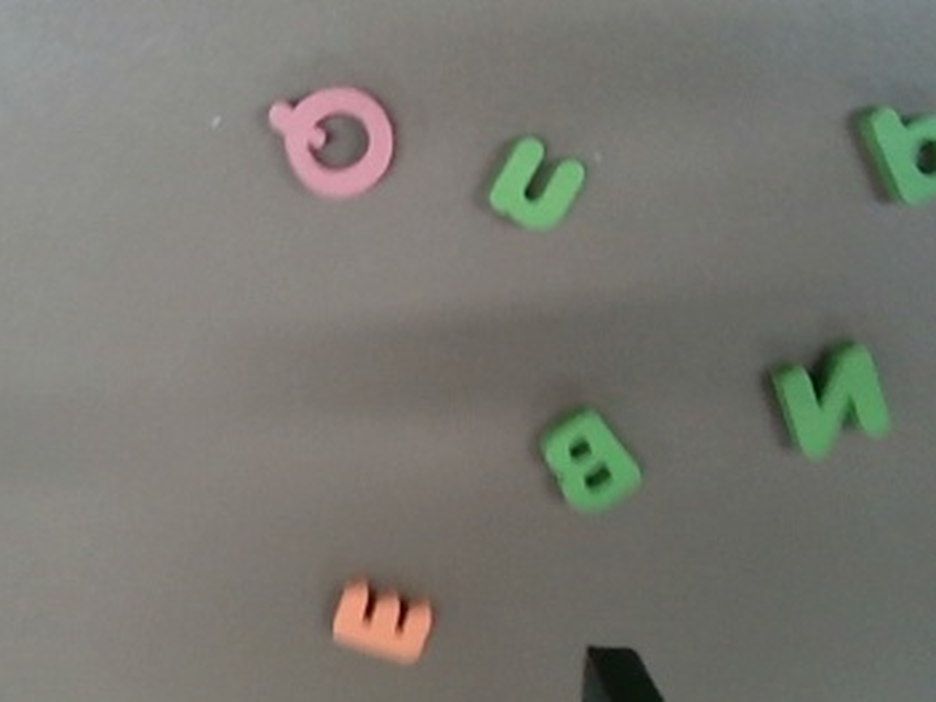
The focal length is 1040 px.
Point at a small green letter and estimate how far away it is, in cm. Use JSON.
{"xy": [590, 463], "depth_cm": 34.1}
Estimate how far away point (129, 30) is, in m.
0.31
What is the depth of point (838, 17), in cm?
31.1
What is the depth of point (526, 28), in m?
0.31
